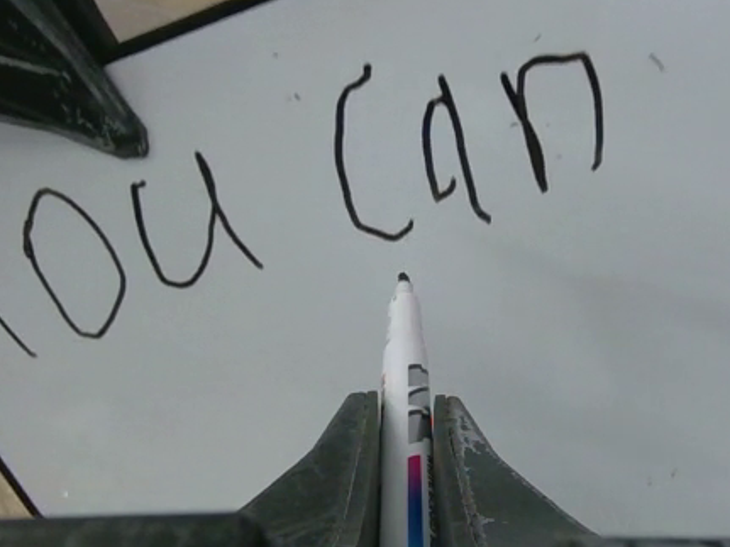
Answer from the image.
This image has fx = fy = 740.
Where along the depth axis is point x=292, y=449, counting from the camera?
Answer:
32.8 cm
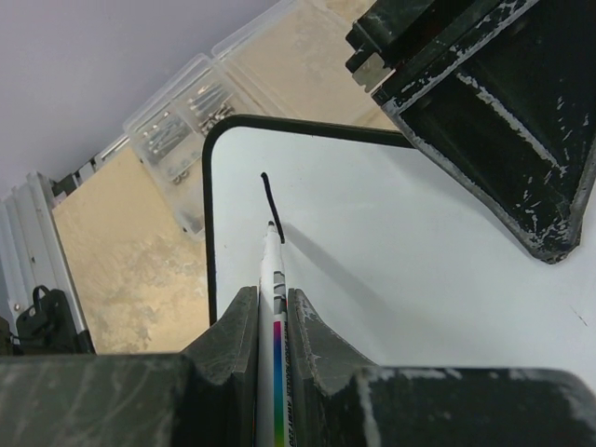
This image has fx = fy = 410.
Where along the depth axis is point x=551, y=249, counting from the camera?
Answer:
14.1 cm
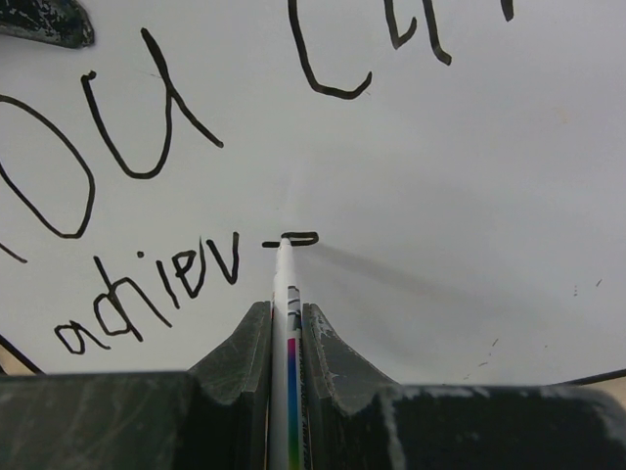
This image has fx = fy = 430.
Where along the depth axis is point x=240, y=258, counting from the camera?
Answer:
20.2 cm
